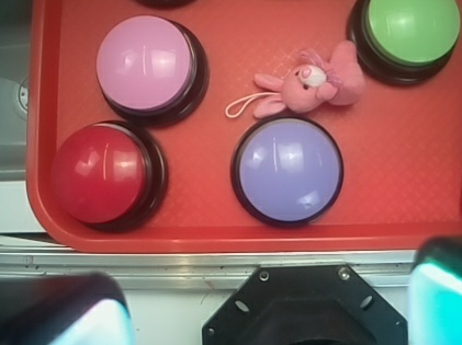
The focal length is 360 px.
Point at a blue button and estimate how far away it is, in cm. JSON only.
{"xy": [286, 169], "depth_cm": 25.7}
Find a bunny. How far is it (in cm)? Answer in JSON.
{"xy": [316, 87], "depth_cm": 26.1}
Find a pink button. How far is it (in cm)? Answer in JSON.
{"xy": [146, 66], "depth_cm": 26.3}
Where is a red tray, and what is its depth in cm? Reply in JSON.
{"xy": [419, 196], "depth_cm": 29.2}
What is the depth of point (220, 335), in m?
0.263
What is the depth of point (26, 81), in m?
0.298
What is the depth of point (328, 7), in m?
0.297
